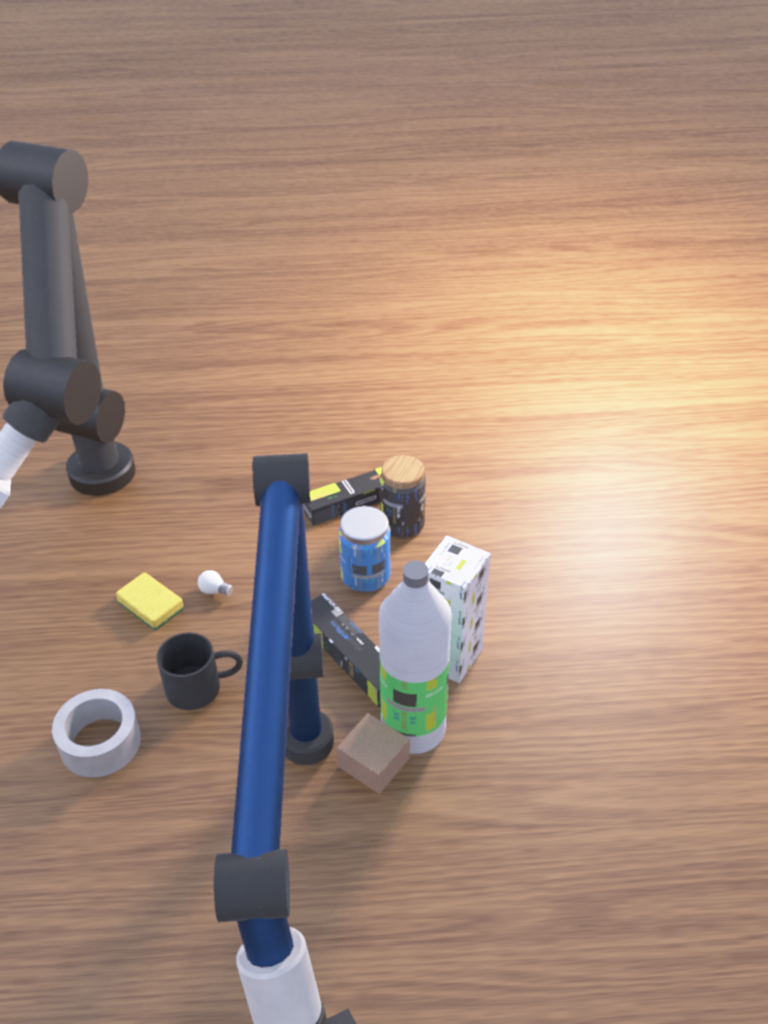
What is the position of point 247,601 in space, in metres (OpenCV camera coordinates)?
(-0.208, 0.137, 1.581)

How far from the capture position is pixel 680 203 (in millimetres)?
2491

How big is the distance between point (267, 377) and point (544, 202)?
93.2 centimetres

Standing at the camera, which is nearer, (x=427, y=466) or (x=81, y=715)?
(x=81, y=715)

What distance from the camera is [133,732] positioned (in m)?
1.37

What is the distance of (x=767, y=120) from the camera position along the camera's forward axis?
111.47 inches

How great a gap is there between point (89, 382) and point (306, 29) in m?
2.44

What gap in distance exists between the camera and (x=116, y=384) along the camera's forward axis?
1987 millimetres

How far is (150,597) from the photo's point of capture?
5.108 feet

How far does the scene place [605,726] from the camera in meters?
1.41

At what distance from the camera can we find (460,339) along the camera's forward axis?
2085mm

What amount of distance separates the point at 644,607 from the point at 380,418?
61.2cm

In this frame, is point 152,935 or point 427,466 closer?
point 152,935

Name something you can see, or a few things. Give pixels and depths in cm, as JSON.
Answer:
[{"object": "box", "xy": [343, 497], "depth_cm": 169.5}]

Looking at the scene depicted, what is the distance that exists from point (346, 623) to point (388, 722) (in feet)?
0.62

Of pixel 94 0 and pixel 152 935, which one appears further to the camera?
pixel 94 0

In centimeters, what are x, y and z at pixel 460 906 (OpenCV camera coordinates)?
(9.1, 46.8, 122.8)

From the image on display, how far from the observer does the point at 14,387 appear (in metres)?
1.36
